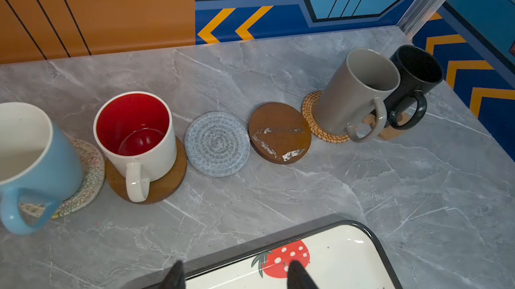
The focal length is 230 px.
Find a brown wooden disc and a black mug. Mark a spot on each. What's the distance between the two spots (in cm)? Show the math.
Brown wooden disc: pixel (278, 128), depth ≈ 38.9 cm
Black mug: pixel (408, 58), depth ≈ 40.8 cm
Difference across the image ≈ 26.2 cm
Depth difference = 40.8 - 38.9 = 1.9 cm
Straight-line distance = √(difference across the image² + depth difference²) = √(26.2² + 1.9²) = 26.3 cm
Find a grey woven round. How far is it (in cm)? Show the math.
Pixel: (217, 141)
Edges: (208, 112), (226, 175)
Size in pixels = √((226 - 208)² + (175 - 112)²) = 66 px
Actual size ≈ 10.7 cm
Distance = focal length · actual size / size in pixels = 230 · 10.7 / 66 = 37.3 cm
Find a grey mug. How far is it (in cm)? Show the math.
Pixel: (342, 93)
Edges: (330, 80), (386, 111)
Size in pixels = √((386 - 330)² + (111 - 80)²) = 64 px
Actual size ≈ 8.7 cm
Distance = focal length · actual size / size in pixels = 230 · 8.7 / 64 = 31.3 cm
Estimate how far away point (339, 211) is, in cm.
35.0
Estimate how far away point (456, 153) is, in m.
0.44
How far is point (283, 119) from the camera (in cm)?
39.9
